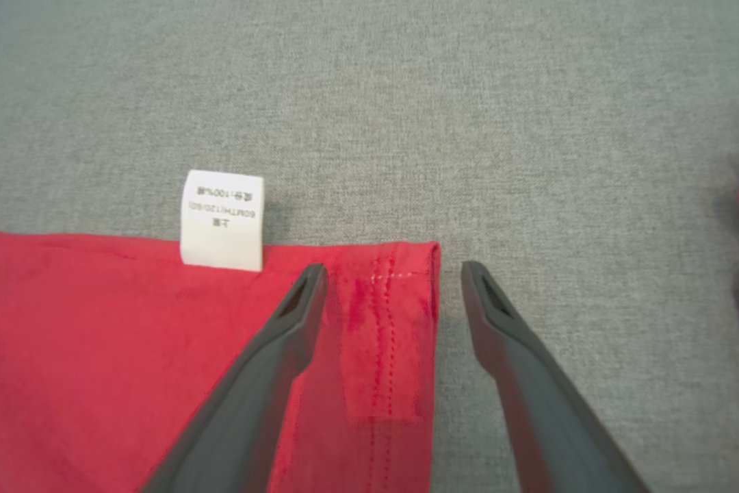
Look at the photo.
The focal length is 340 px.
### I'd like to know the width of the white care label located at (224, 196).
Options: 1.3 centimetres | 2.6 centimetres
2.6 centimetres

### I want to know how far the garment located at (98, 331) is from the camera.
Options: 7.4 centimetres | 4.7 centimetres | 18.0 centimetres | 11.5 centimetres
11.5 centimetres

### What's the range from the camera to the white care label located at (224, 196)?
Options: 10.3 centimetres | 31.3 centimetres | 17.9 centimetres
10.3 centimetres

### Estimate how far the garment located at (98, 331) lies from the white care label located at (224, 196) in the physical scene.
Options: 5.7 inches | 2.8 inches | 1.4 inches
2.8 inches

